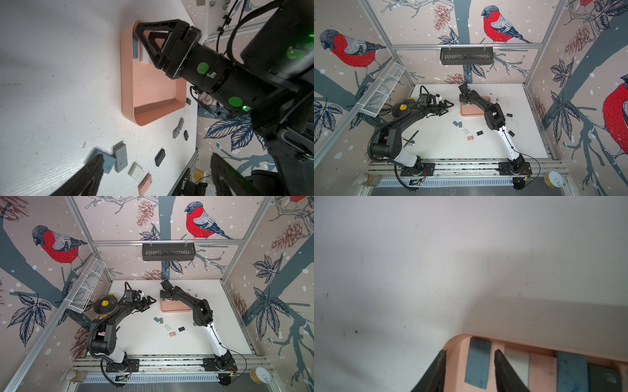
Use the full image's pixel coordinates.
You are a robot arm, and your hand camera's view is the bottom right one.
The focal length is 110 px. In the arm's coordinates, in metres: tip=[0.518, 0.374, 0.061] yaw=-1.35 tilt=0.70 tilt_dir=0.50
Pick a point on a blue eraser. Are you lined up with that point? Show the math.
Blue eraser: at (478, 362)
Where the gripper would land if lowered straight down: (477, 346)
Error right in the image ~ 0.001 m
Error up in the image ~ -0.016 m
Image right, in the arm's axes = (cos(yaw), sin(yaw)) = (cos(-1.35), sin(-1.35)) = (0.219, -0.976)
Image up, in the arm's axes = (-sin(yaw), cos(yaw)) = (0.976, 0.219)
Move = error right * image right + error up * image up = 0.001 * (0.219, -0.976) + (-0.016) * (0.976, 0.219) = (-0.015, -0.004) m
Goal = tip + move = (0.518, 0.374) + (-0.015, -0.004) = (0.503, 0.370) m
Distance to move = sqrt((-0.015)**2 + (-0.004)**2) = 0.016 m
Lined up (within 0.02 m)? 0.016 < 0.02, so yes
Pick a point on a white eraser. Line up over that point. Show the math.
White eraser: at (517, 364)
Where the gripper would land if lowered straight down: (477, 346)
Error right in the image ~ 0.041 m
Error up in the image ~ -0.014 m
Image right, in the arm's axes = (cos(yaw), sin(yaw)) = (cos(-1.35), sin(-1.35)) = (0.219, -0.976)
Image up, in the arm's axes = (-sin(yaw), cos(yaw)) = (0.976, 0.219)
Move = error right * image right + error up * image up = 0.041 * (0.219, -0.976) + (-0.014) * (0.976, 0.219) = (-0.005, -0.043) m
Goal = tip + move = (0.518, 0.374) + (-0.005, -0.043) = (0.513, 0.331) m
Distance to move = sqrt((-0.005)**2 + (-0.043)**2) = 0.043 m
Lined up already (within 0.02 m)? 0.043 >= 0.02, so no
